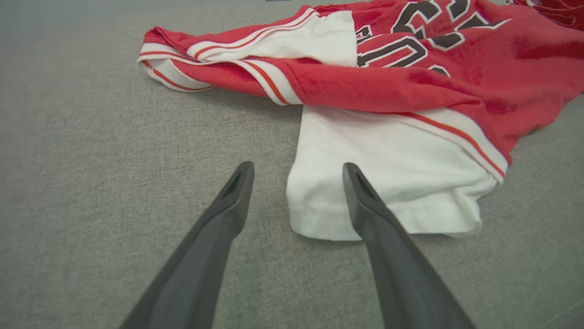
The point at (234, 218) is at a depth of 8.1 cm.
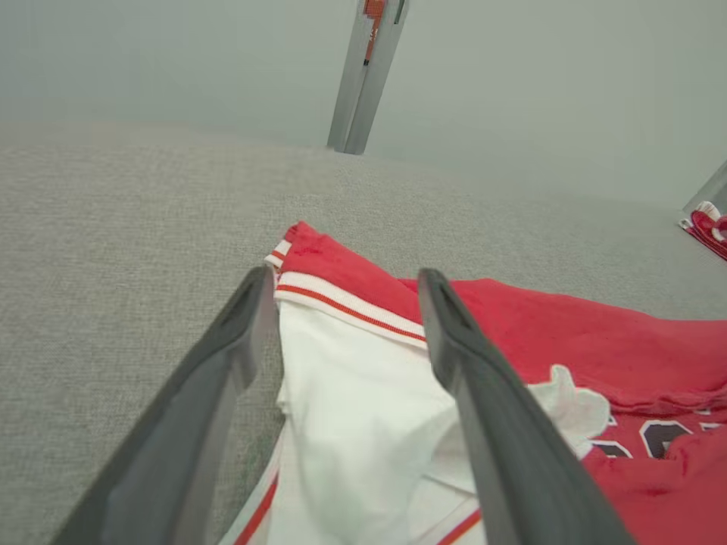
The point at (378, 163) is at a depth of 39.4 cm.
